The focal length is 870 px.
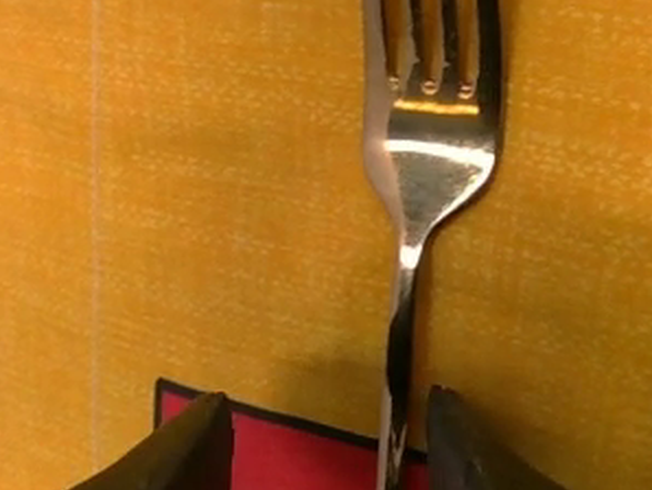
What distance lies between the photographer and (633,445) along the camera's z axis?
0.135 m

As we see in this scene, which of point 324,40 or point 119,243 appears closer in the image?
point 324,40

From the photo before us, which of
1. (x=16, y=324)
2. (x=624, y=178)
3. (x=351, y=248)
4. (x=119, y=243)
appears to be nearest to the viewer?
(x=624, y=178)

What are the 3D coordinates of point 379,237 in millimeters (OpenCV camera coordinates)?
(9, -1, 149)

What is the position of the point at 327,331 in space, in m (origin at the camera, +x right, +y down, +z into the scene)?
(0.000, 0.016, 0.158)

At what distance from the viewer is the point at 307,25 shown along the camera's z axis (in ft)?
0.482

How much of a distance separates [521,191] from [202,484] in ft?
0.215

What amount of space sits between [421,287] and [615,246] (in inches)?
1.32

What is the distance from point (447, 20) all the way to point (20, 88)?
3.72 inches

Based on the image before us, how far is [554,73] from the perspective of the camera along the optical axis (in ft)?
0.424

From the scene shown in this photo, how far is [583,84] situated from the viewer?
0.128 m

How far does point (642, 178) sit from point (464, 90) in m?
0.030

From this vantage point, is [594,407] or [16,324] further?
[16,324]

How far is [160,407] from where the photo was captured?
18.2 cm

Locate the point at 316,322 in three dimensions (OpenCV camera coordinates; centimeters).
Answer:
(-0.2, 1.4, 15.9)

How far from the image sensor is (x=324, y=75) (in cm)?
14.7

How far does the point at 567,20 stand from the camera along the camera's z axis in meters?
0.127

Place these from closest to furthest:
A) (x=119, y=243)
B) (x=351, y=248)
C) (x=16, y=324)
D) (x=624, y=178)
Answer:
(x=624, y=178) → (x=351, y=248) → (x=119, y=243) → (x=16, y=324)

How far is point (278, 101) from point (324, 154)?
0.040 feet

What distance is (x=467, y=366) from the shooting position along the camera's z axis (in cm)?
14.6

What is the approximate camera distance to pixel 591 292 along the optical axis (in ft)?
0.437

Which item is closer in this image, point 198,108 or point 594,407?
point 594,407
